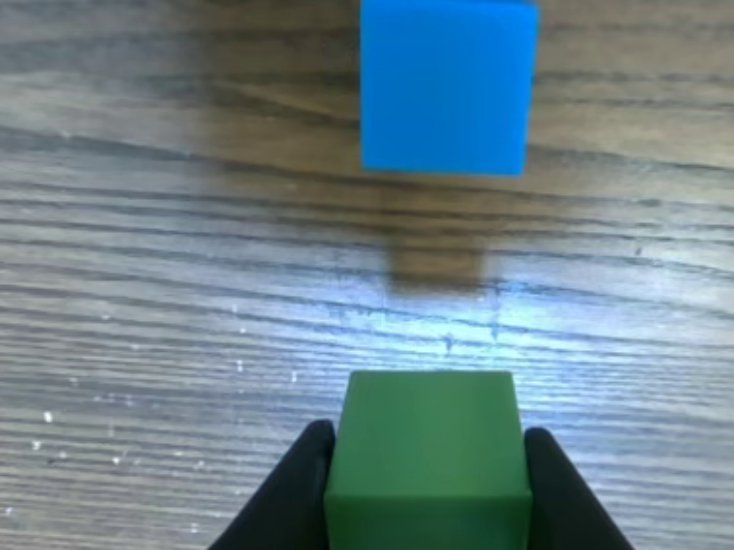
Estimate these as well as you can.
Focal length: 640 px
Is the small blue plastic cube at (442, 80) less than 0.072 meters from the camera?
No.
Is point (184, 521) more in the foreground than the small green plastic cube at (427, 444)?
No.
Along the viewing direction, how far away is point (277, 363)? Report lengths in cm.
Around 15.5 centimeters.
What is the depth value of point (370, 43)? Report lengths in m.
0.095 meters from the camera.
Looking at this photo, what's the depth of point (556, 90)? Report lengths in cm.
Maybe 11.9 centimeters.
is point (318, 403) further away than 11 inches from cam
No.
